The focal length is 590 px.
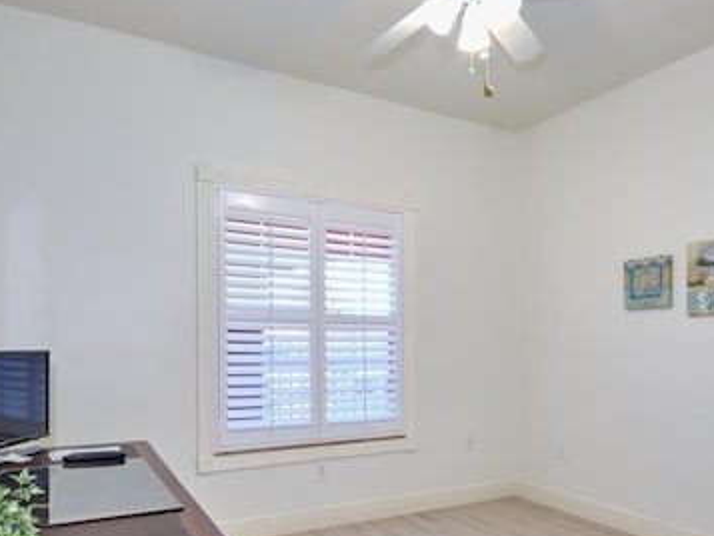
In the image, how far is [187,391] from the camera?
133 inches

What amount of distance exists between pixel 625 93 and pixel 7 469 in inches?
149

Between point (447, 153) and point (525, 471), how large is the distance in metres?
2.44

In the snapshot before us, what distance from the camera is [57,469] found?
2.10 m

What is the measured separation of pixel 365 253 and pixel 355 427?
3.77ft

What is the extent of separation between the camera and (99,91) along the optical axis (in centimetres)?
334

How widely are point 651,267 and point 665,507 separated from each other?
141cm

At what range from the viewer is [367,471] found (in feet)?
12.6

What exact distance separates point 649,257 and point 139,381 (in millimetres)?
3031

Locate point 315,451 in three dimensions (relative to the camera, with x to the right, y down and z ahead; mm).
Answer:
(-253, 1151, 3665)

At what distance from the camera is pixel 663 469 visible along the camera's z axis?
3.27 meters

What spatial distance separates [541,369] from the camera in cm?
423

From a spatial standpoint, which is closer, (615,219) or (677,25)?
(677,25)

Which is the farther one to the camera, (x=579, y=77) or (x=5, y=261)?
(x=579, y=77)

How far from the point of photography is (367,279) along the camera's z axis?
3.96 metres

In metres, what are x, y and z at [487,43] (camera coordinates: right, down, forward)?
(0.52, -0.89, 2.38)

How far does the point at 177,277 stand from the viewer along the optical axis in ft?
11.2

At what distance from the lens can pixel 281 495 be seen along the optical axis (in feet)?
11.7

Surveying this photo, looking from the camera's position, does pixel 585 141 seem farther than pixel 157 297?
Yes

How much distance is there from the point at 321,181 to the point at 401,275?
832mm

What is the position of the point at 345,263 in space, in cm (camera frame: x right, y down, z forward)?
(-7, -2, 390)
